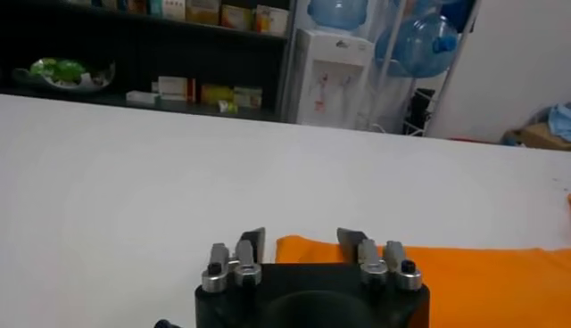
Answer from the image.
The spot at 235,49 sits 149.9 cm from the camera.
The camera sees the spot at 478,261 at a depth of 24.3 cm.
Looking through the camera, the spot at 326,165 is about 36.0 cm away.
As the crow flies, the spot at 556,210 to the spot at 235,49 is 144.8 cm.
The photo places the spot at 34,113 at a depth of 36.4 cm.
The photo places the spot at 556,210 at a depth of 34.5 cm.
